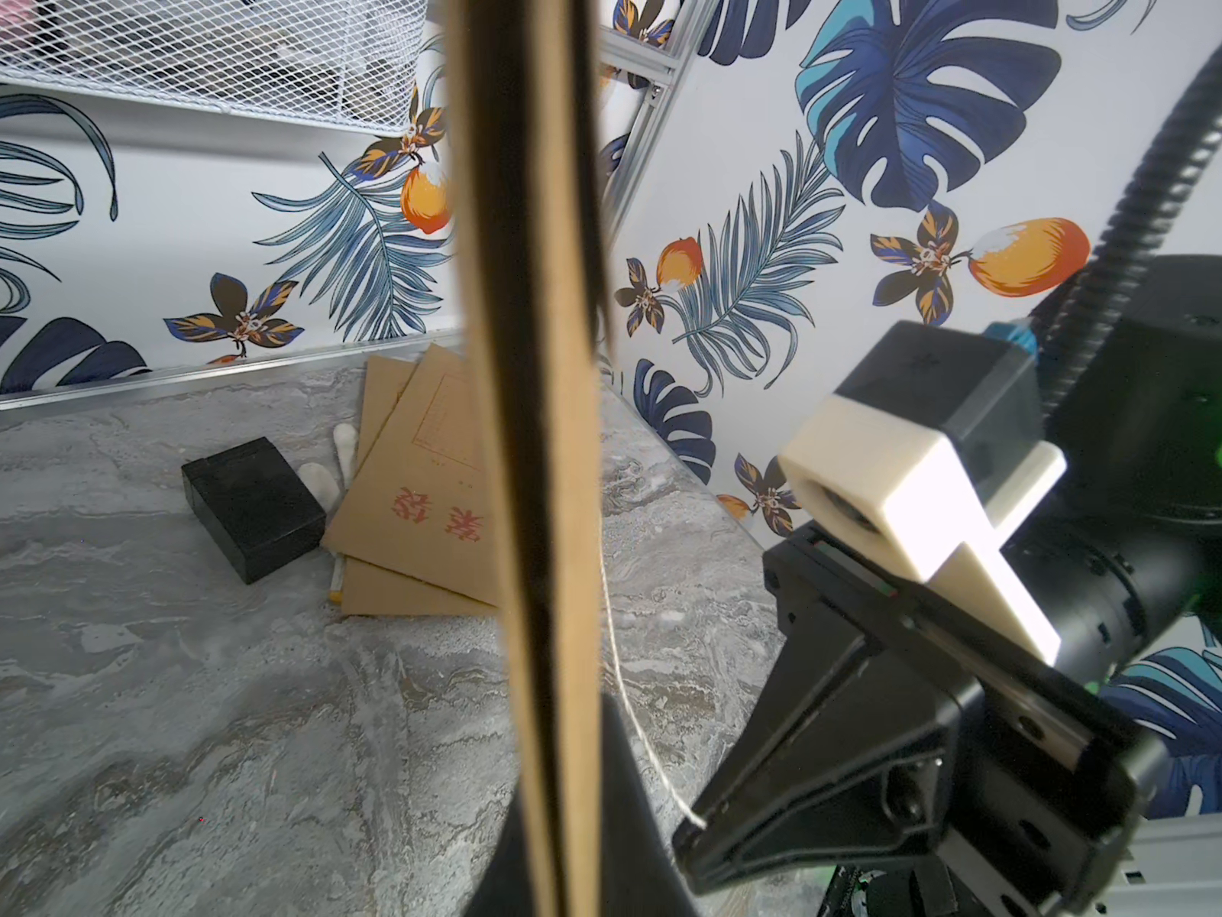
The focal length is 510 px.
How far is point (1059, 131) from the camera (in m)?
0.480
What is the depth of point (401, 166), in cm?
54.4
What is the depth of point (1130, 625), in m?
0.156
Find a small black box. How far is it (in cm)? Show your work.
Pixel: (255, 509)
Edges: (218, 453), (293, 560)
Span in pixels = sqrt((293 - 218)^2 + (560 - 453)^2) = 131 px
Actual span: about 10.8 cm
Depth = focal length * actual span / span in pixels = 510 * 10.8 / 131 = 42.0 cm
